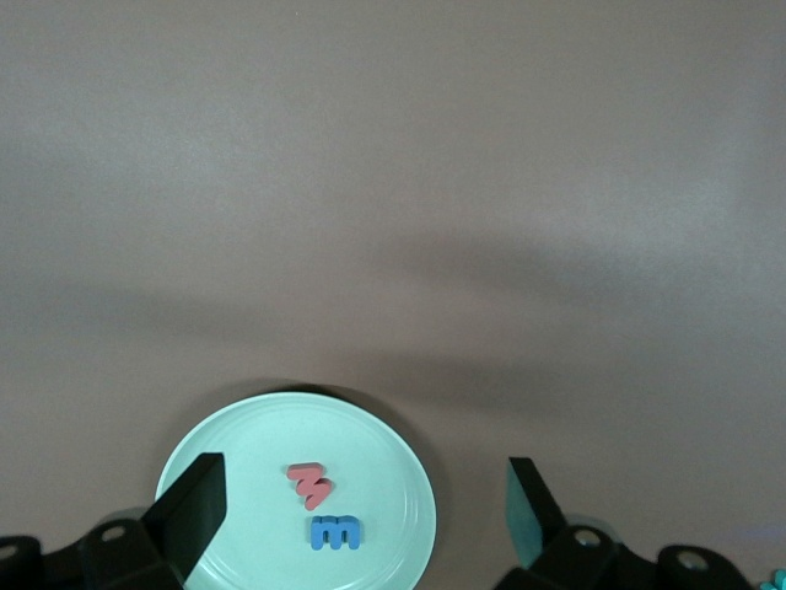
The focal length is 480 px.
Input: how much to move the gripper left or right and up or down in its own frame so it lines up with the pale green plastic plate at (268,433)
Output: left 83 millimeters, then down 50 millimeters
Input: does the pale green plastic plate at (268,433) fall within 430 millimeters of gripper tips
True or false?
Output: true
